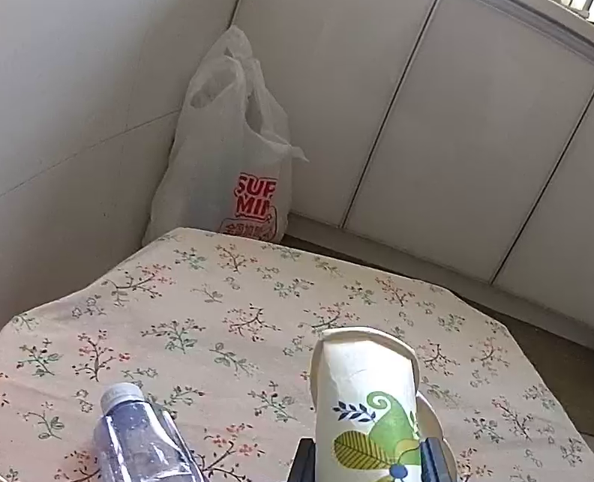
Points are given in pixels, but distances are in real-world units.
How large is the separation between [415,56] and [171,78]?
504 millimetres

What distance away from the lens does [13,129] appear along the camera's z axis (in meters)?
0.45

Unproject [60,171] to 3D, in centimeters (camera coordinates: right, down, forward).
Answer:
(-33.2, -11.2, 58.6)

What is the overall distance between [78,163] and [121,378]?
40.6 centimetres

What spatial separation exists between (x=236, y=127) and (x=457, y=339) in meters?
0.57

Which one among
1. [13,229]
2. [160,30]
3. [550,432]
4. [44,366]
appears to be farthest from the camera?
[160,30]

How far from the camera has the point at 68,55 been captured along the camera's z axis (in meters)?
0.51

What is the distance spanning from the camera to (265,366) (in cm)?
39.9

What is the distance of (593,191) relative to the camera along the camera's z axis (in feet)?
3.14

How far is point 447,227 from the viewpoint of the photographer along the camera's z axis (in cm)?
108.6

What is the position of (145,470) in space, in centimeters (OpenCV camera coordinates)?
(-9.1, 12.5, 23.1)

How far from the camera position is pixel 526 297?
3.660ft

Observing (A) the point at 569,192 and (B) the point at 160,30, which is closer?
(B) the point at 160,30

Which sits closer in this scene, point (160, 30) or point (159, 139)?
point (160, 30)

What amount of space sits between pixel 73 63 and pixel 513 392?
67.7 cm

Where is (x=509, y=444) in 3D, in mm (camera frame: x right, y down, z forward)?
(204, 192, 379)

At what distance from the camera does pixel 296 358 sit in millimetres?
421

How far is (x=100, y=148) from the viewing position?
0.68m

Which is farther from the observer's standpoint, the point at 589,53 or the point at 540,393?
the point at 589,53

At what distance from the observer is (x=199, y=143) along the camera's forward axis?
87.4 centimetres

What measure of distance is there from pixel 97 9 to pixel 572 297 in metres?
1.24

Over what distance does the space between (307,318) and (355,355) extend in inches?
13.95

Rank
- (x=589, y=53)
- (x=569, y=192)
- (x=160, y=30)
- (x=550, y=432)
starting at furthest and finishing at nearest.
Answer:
(x=569, y=192) → (x=589, y=53) → (x=160, y=30) → (x=550, y=432)
